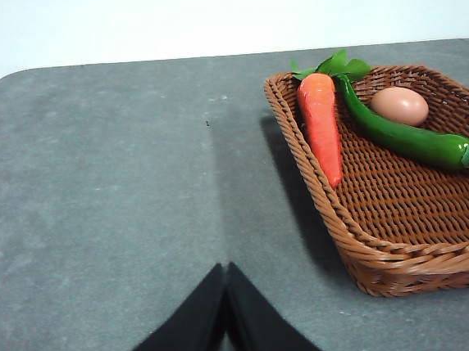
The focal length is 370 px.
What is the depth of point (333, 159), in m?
0.331
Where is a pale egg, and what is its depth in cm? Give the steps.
Location: (400, 105)
Edges: (373, 96), (428, 114)
Size in pixels = √((428 - 373)² + (114 - 96)²) = 58 px
True size ≈ 5.9 cm
Depth = focal length × true size / size in pixels = 370 × 5.9 / 58 = 37.6 cm
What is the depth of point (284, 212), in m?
0.325
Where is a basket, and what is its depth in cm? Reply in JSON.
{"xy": [416, 199], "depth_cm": 31.4}
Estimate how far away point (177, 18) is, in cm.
67.0
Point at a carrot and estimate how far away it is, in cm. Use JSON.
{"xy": [321, 126], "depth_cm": 35.6}
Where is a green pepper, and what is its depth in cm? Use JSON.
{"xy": [400, 138], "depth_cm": 36.1}
